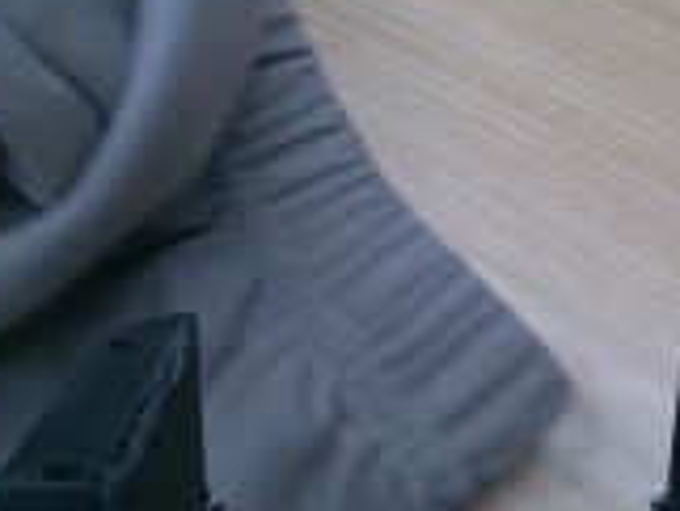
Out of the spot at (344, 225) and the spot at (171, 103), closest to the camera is the spot at (171, 103).
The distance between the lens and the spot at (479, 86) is nineteen centimetres.
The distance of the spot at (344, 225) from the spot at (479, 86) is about five centimetres.
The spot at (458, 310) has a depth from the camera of fifteen centimetres.
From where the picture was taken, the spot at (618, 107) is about nineteen centimetres away.
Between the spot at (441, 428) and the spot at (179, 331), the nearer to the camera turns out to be the spot at (179, 331).
